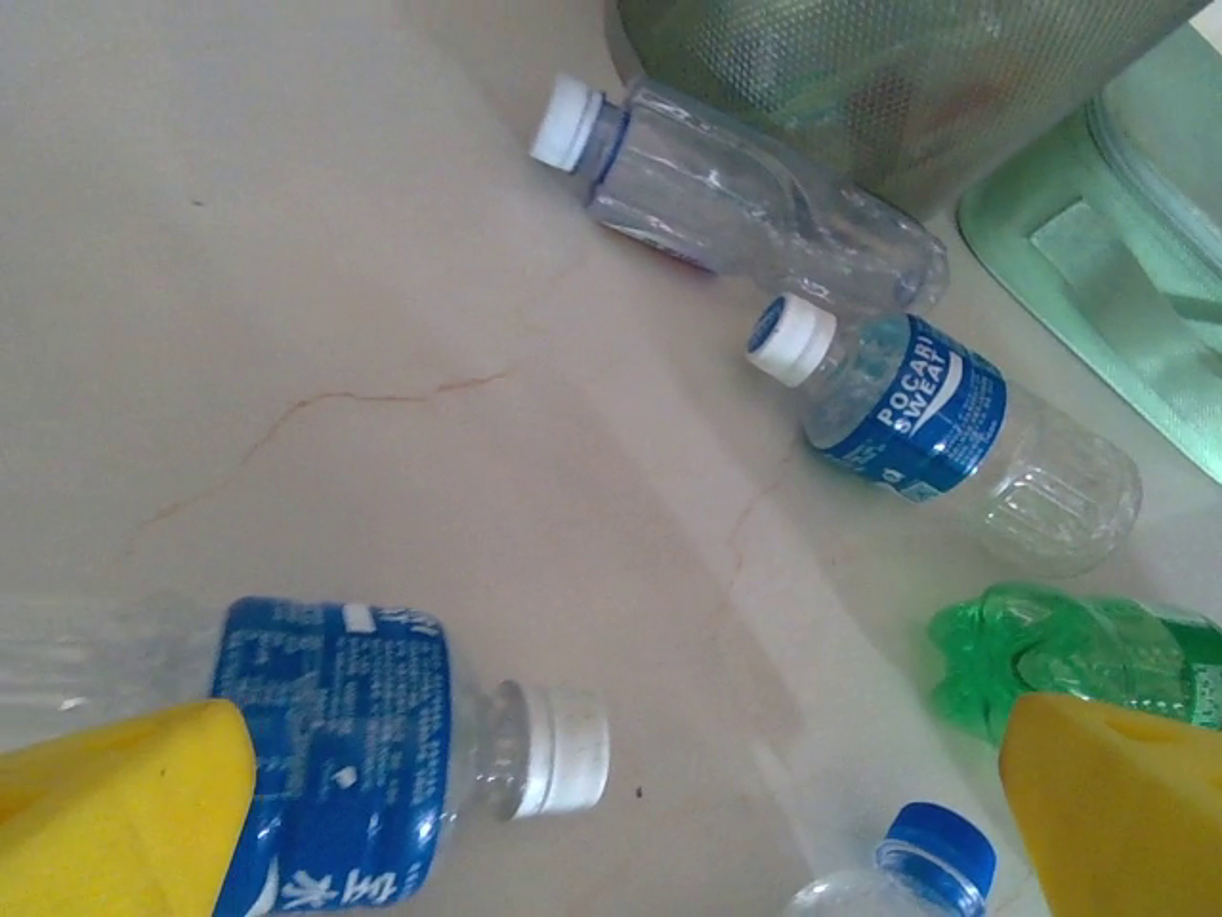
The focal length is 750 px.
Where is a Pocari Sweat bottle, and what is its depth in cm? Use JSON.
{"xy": [905, 409], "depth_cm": 26.4}
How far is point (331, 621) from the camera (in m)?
0.160
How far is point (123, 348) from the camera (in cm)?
21.4
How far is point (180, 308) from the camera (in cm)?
22.6
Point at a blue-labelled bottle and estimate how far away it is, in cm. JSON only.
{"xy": [936, 864], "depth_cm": 21.3}
